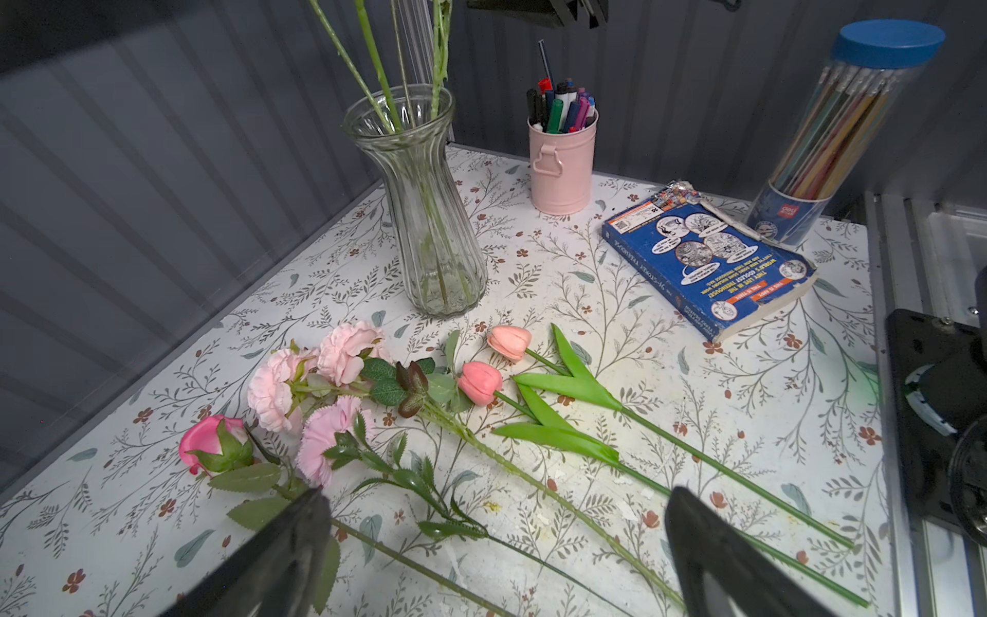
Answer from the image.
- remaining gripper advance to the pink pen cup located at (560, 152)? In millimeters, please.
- 422 mm
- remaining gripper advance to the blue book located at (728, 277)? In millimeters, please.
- 289 mm
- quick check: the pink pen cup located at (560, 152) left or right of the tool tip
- right
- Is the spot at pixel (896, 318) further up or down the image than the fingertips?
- up
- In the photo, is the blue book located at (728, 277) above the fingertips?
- yes
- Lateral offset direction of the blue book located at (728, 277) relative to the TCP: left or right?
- right
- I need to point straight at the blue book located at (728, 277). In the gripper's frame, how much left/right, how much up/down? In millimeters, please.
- 257 mm right / 55 mm down
